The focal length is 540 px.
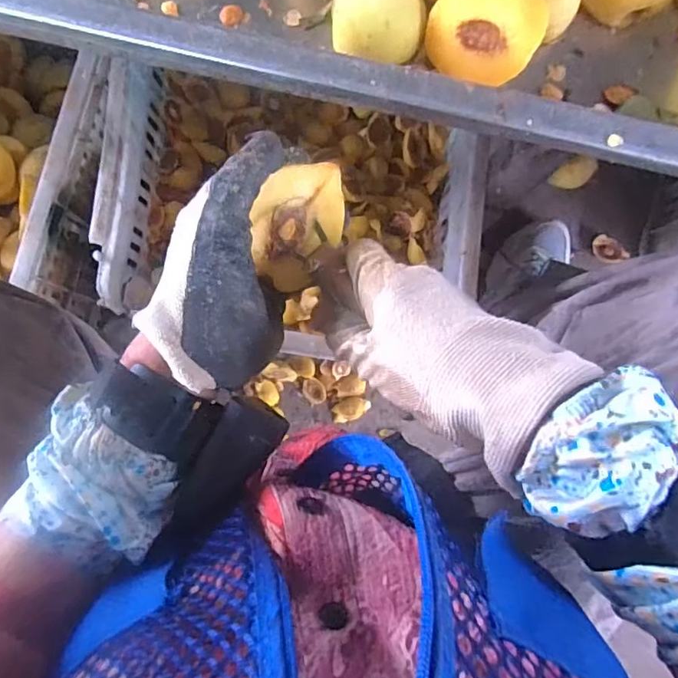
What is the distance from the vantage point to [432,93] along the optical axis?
33.7 centimetres

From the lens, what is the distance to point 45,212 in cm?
49.0

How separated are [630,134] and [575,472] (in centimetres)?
21.5

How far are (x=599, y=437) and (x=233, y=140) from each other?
1.646 feet

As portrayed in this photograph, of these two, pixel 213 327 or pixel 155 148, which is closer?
pixel 213 327

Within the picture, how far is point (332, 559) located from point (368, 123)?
1.586 feet

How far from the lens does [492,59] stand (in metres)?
0.366

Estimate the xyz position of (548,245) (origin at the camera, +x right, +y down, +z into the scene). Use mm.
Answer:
(272, -126, 757)

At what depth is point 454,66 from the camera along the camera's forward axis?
1.231ft

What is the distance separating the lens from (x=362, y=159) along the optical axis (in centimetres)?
59.6

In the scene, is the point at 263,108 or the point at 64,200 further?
the point at 263,108

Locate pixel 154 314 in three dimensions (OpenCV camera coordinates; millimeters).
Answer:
(-96, -13, 266)

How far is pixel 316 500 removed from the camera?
26.7 centimetres

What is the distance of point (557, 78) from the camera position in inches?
15.56

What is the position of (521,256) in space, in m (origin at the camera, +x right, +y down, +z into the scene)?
(0.234, -0.110, 0.744)

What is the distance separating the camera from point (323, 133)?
0.604m

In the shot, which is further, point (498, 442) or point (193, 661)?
point (498, 442)

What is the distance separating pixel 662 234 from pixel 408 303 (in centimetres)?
65.3

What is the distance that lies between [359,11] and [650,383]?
0.942 ft

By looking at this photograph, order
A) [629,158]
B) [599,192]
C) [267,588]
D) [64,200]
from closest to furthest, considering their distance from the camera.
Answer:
[267,588] → [629,158] → [64,200] → [599,192]

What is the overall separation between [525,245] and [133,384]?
631mm

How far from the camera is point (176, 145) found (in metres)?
0.588

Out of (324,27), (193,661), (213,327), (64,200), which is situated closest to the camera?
(193,661)
